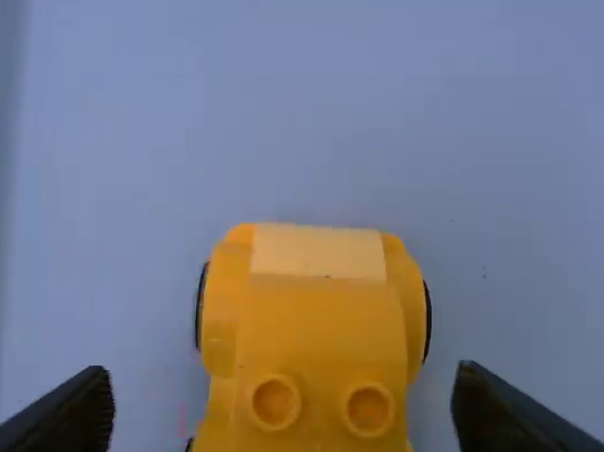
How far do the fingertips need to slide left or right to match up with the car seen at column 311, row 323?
Right by 0.006 m

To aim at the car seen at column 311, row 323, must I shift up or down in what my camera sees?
Up

